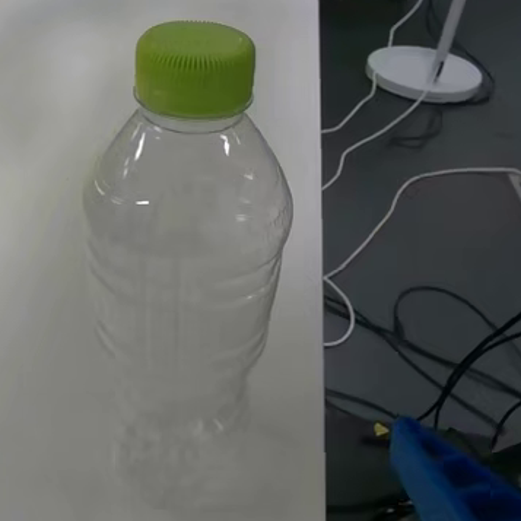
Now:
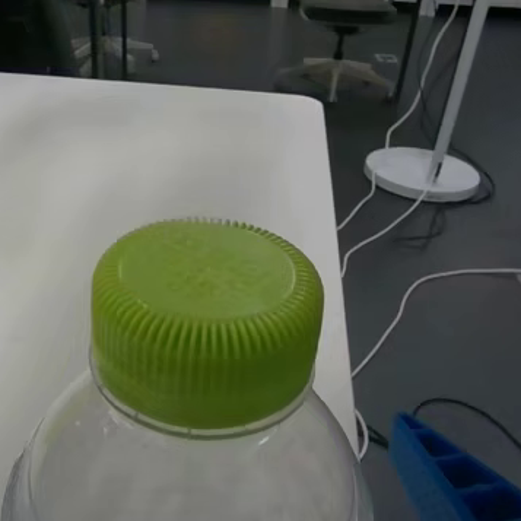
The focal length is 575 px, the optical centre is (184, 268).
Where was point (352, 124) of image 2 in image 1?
[356, 22]
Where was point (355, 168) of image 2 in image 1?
[356, 68]
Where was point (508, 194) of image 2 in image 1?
[509, 95]
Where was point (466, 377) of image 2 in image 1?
[449, 268]
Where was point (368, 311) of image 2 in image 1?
[361, 208]
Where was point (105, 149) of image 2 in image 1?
[110, 37]
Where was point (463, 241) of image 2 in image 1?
[459, 141]
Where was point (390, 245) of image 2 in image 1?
[387, 145]
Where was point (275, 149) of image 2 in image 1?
[269, 36]
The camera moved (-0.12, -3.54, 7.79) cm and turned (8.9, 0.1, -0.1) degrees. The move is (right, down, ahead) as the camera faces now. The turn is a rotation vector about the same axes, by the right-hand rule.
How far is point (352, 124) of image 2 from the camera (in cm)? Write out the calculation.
Same point in image 1: (356, 22)
Lens distortion: small
Without the rotation = (356, 22) rotated by (-8.9, -0.1, 0.1) degrees = (346, 122)
Disparity in x = 346 − 352 = -6 px, too small to triangulate
Depth by eye ≈ 292.0 cm
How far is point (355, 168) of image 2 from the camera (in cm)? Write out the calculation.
Same point in image 1: (356, 68)
Lens distortion: small
Without the rotation = (356, 68) rotated by (-8.9, -0.1, 0.1) degrees = (348, 164)
Disparity in x = 348 − 355 = -7 px, too small to triangulate
Depth by eye ≈ 245.9 cm
